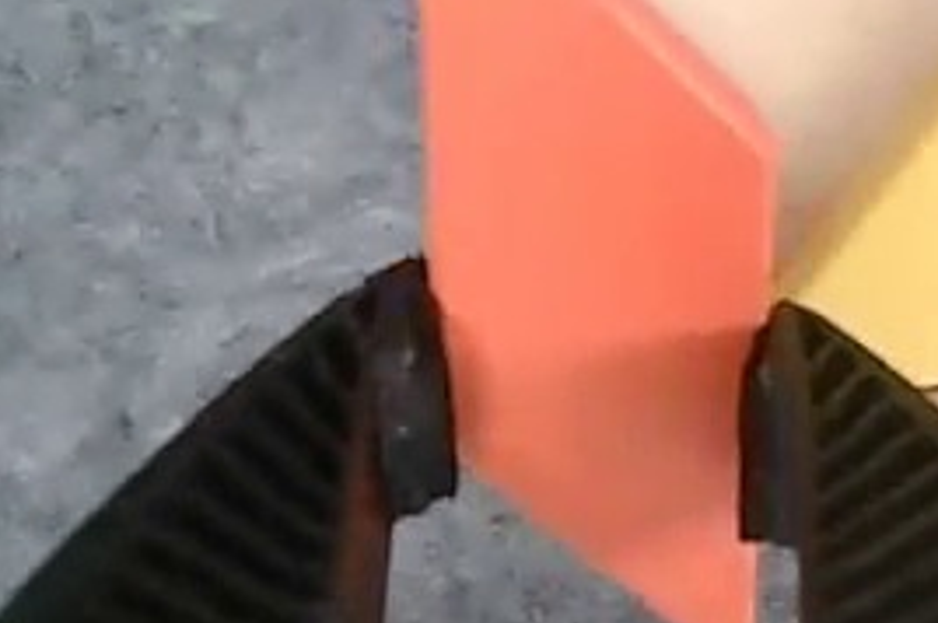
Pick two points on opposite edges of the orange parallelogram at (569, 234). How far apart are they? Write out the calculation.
Actual size ~ 2.9 cm
Edge pixels: (424, 241), (774, 226)
Size in pixels = sqrt((774 - 424)**2 + (241 - 226)**2) = 350 px
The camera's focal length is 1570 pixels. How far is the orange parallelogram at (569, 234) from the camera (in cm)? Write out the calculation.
Depth = focal length * actual size / size in pixels = 1570 * 2.9 / 350 = 13.0 cm
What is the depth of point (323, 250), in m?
0.170
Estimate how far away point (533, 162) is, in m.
0.125
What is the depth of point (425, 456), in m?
0.123
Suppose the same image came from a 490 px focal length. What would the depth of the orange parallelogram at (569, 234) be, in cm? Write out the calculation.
Depth = focal length * actual size / size in pixels = 490 * 2.9 / 350 = 4.1 cm
